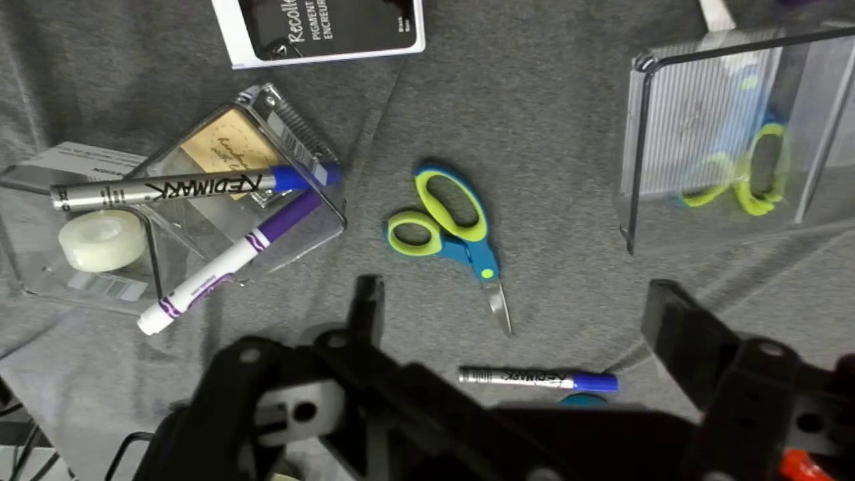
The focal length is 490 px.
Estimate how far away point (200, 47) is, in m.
0.314
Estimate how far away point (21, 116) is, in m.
0.342
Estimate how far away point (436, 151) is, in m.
0.358
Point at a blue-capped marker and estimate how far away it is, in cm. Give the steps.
Position in the image: (534, 379)
Edges: (458, 371), (617, 384)
Apparent size = sqrt((617 - 458)**2 + (384 - 371)**2) = 160 px
Actual size ~ 16.9 cm
Distance = focal length * actual size / apparent size = 490 * 16.9 / 160 = 51.8 cm
